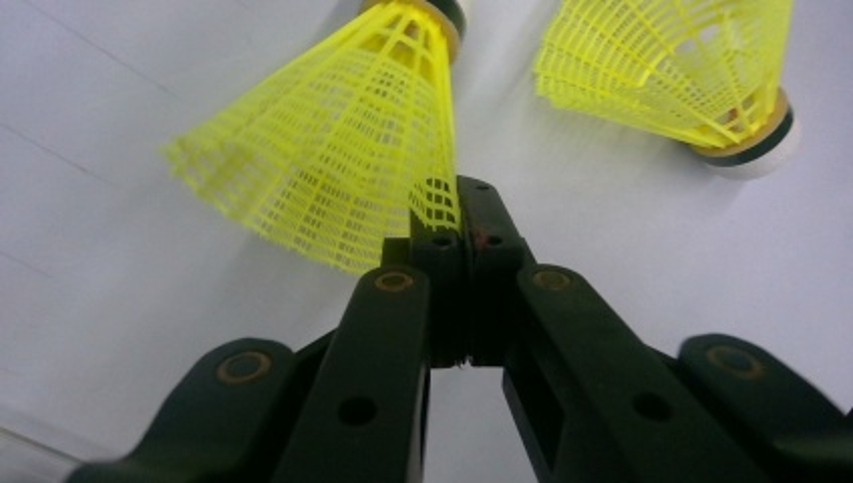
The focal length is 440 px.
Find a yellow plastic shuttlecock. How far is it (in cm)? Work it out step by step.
Position in the image: (678, 49)
Edge pixels: (538, 88), (779, 88)
Size in the image = 779 - 538 = 241 px
True size ≈ 6.4 cm
Depth = focal length * true size / size in the image = 440 * 6.4 / 241 = 11.7 cm
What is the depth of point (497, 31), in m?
0.133
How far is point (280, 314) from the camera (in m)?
0.133
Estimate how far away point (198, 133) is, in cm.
11.8
